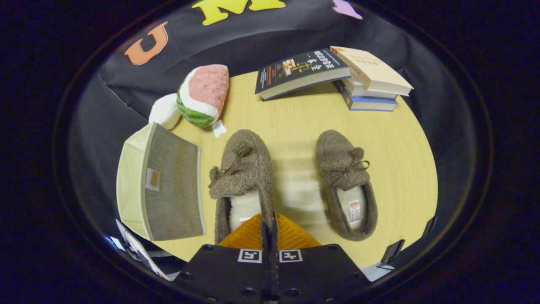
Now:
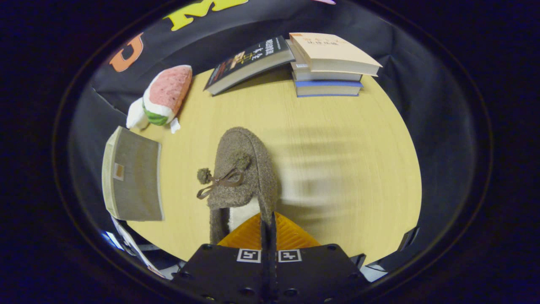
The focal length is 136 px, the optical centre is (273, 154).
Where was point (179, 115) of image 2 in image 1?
[223, 117]
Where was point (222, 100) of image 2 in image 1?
[276, 106]
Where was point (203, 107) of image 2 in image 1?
[252, 111]
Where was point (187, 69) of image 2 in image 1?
[224, 69]
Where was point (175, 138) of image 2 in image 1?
[219, 142]
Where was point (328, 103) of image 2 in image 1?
[374, 117]
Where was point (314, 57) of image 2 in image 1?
[372, 79]
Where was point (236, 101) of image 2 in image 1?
[293, 108]
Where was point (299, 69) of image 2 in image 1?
[356, 86]
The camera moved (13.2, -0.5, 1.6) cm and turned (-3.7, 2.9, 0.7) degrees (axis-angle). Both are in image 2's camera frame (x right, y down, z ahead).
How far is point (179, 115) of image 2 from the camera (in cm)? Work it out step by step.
In image 1: (223, 117)
Lens distortion: too large to triangulate
Depth ~ 35.4 cm
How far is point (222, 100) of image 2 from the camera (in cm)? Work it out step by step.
In image 1: (276, 106)
Lens distortion: too large to triangulate
Depth ~ 33.3 cm
